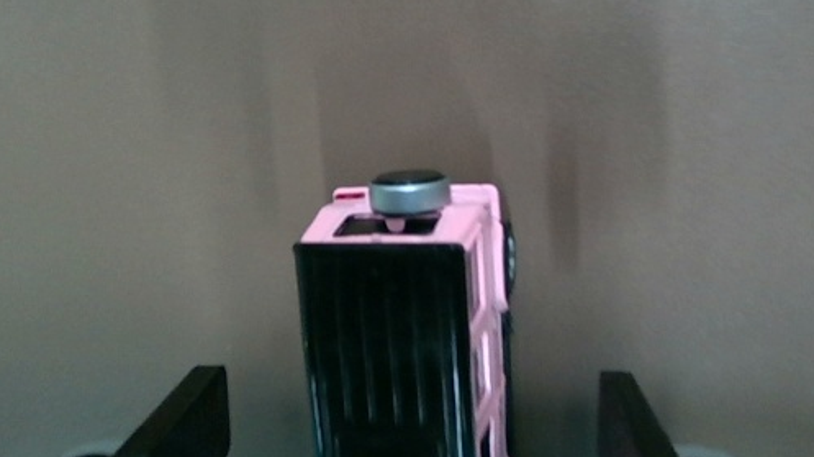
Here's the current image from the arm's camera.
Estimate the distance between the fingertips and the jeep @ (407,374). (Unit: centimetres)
2.1
